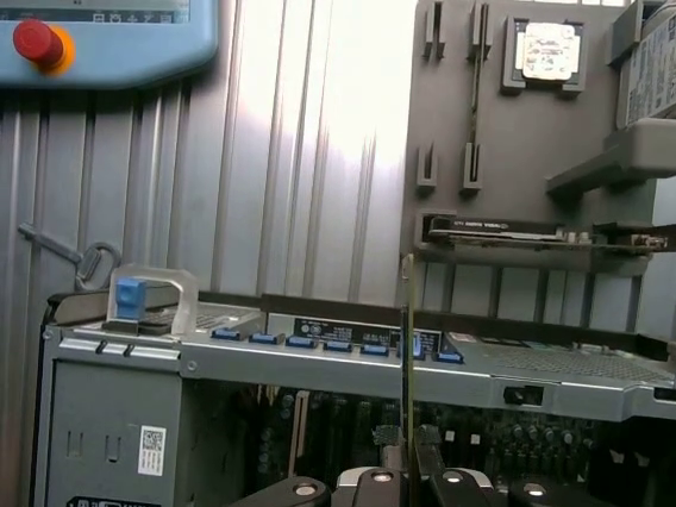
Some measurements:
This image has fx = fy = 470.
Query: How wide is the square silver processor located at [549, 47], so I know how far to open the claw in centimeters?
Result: Roughly 4.9 centimeters
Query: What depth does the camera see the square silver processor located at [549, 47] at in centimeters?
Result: Roughly 36.7 centimeters
